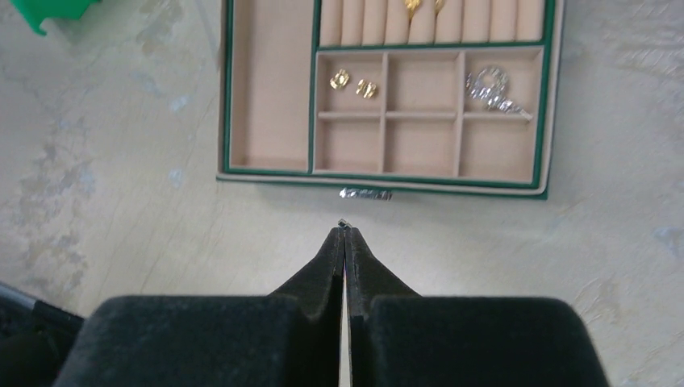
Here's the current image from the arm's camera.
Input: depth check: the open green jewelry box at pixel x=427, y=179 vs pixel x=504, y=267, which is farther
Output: pixel x=504, y=267
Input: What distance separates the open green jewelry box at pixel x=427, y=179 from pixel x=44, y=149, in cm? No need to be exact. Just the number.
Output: 40
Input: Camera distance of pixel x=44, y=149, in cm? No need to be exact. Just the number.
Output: 37
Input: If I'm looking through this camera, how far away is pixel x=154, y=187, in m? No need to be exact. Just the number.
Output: 0.34
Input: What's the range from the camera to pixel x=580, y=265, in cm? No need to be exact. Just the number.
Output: 27
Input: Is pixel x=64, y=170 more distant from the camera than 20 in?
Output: no
